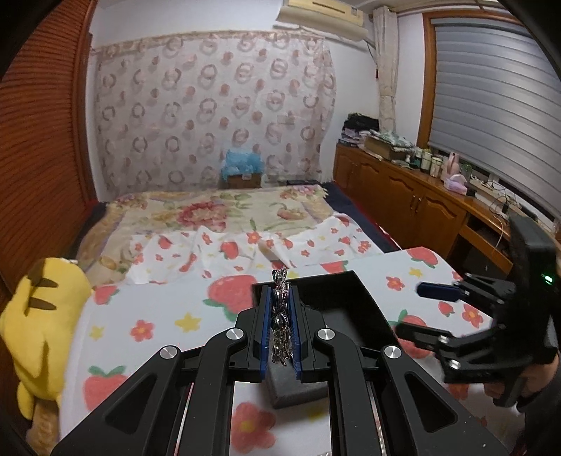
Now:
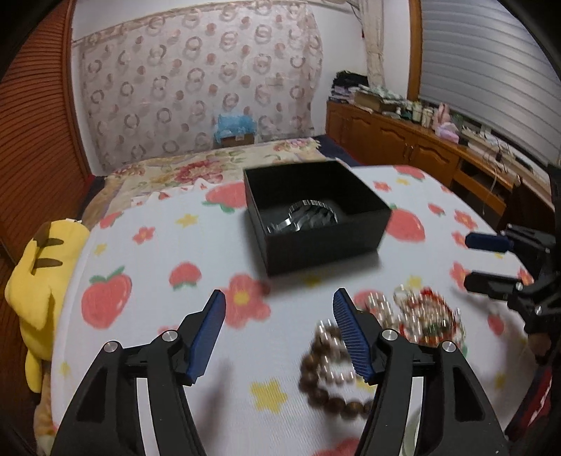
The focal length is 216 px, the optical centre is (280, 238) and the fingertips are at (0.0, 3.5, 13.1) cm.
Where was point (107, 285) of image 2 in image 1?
[107, 382]
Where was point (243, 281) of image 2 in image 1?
[249, 410]
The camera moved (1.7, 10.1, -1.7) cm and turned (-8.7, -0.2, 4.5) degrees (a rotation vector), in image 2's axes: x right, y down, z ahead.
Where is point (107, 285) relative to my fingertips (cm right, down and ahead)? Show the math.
In image 1: (107, 382)
Lens distortion: too large to triangulate
Depth ~ 18.7 cm
Right of the camera ~ -20.1 cm
Down from the camera ~ 5.4 cm
From the fingertips = (right, down, depth) - fingertips = (-20.1, 5.4, 18.7) - (0.0, 3.5, 13.1) = (-20.1, 1.9, 5.6) cm
Between the fingers? no
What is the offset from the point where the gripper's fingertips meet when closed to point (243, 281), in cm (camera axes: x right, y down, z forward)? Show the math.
In image 1: (249, 410)
Lens distortion: too large to triangulate
Depth ~ 20.1 cm
Right of the camera = (x - centre x) * depth / focal length = (243 - 280) * 20.1 / 216 = -3.4 cm
Down from the camera = (y - centre y) * depth / focal length = (281 - 238) * 20.1 / 216 = 4.0 cm
From the fingertips = (right, down, depth) - fingertips = (-3.4, 4.0, 20.1) - (0.0, 3.5, 13.1) = (-3.4, 0.5, 7.0) cm
Between the fingers? no
